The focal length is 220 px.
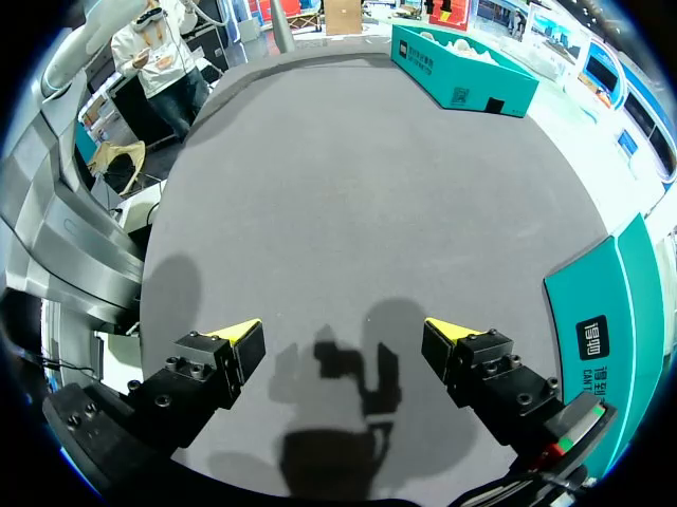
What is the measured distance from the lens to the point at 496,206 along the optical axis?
11.14 inches

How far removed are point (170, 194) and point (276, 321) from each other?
33.5cm

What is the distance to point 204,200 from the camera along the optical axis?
0.32 meters

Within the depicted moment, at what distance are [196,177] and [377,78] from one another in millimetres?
499

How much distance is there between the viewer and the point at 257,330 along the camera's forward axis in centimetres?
10.2

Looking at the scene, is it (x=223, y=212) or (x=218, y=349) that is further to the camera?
(x=223, y=212)

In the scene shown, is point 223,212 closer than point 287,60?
Yes

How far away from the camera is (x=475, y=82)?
329mm

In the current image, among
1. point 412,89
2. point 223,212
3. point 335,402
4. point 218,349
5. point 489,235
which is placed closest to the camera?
point 218,349

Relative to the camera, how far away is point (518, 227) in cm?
26.5

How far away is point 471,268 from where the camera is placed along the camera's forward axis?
24.6 cm

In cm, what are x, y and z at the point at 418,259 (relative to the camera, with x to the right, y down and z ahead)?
(8.9, 2.0, 25.7)

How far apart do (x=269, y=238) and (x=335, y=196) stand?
0.10 m

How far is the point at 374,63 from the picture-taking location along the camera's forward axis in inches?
21.07

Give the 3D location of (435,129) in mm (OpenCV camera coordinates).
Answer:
(175, -217, 364)

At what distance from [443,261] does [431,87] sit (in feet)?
1.42

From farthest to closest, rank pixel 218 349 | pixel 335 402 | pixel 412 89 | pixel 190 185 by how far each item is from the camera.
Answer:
pixel 412 89
pixel 190 185
pixel 335 402
pixel 218 349

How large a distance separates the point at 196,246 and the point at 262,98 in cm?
41.2

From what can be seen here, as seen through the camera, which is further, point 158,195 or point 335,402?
point 158,195

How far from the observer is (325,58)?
58.0cm

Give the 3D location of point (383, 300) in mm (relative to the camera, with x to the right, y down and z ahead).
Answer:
(44, 63, 238)

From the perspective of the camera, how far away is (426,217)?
0.28m

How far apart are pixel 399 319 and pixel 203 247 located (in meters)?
0.28
